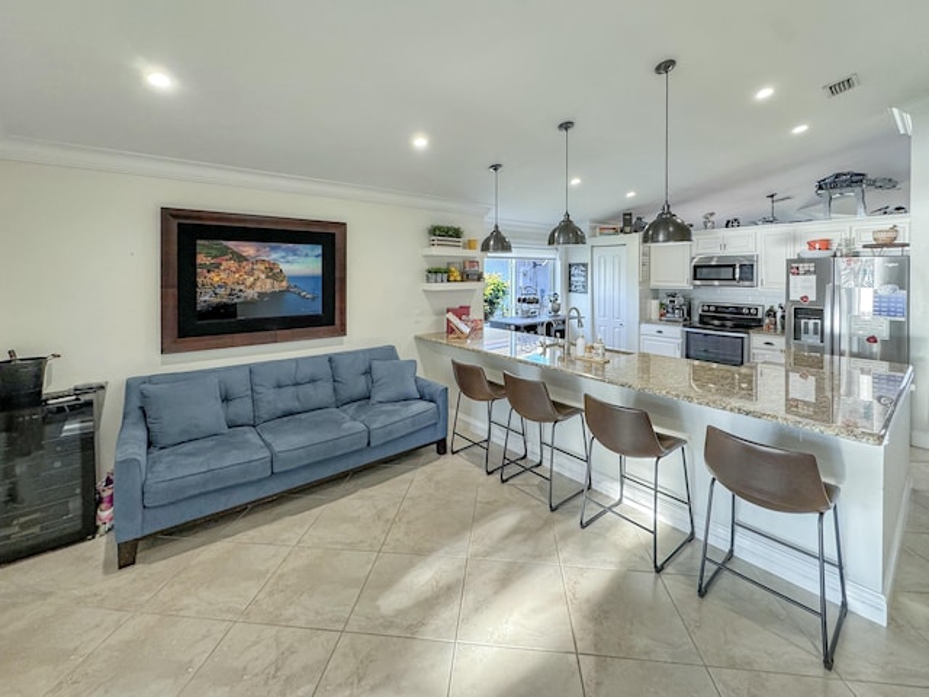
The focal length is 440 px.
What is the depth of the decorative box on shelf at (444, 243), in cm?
485.5
